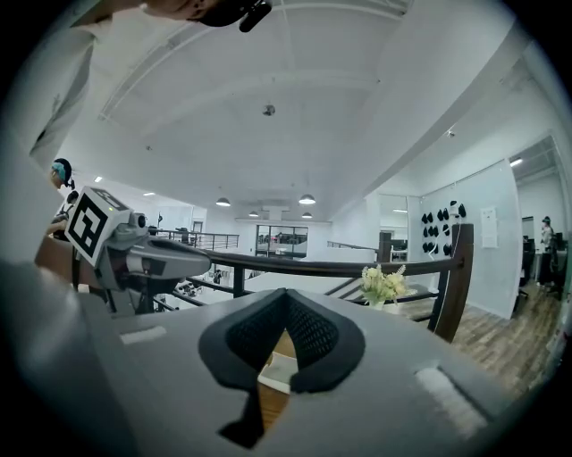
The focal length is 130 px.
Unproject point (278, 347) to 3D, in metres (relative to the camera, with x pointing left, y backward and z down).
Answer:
(0.034, -0.399, 0.464)

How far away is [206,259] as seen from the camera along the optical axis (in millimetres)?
164

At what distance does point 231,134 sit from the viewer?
8.598ft

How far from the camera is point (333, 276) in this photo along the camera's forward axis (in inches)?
27.02

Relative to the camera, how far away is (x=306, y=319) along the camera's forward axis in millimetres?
75

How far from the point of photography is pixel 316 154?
3.242 m

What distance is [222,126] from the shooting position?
7.824ft

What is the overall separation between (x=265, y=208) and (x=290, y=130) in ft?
13.195

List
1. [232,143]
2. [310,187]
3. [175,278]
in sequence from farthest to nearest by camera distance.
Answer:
[310,187]
[232,143]
[175,278]

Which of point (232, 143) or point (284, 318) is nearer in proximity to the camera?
point (284, 318)

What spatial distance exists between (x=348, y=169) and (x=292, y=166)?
153.7 cm

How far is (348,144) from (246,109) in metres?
2.391

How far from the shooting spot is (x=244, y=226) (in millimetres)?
6769

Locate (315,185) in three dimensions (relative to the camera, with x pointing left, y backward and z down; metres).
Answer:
(-0.972, -4.566, -1.380)

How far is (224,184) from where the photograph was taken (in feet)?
15.201

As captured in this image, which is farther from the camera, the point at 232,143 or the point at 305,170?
the point at 305,170

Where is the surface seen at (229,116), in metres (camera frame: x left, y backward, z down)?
(1.183, -2.173, -2.200)

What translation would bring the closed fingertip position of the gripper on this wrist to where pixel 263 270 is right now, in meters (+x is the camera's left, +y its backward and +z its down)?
(0.132, -0.634, 0.215)

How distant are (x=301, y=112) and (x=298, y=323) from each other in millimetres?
3033

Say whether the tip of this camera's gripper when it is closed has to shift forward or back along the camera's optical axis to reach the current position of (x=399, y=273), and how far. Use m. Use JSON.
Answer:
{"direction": "forward", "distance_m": 0.264}

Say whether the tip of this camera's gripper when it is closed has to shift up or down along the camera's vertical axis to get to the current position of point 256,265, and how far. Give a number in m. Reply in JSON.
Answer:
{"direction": "down", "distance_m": 0.181}

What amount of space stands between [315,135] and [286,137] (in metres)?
0.646

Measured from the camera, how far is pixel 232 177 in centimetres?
422.3

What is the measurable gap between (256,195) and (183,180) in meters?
2.814

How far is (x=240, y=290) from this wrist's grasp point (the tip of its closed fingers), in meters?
0.789

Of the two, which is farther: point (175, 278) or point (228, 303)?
point (175, 278)

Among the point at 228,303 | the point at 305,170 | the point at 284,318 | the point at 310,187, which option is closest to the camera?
the point at 228,303
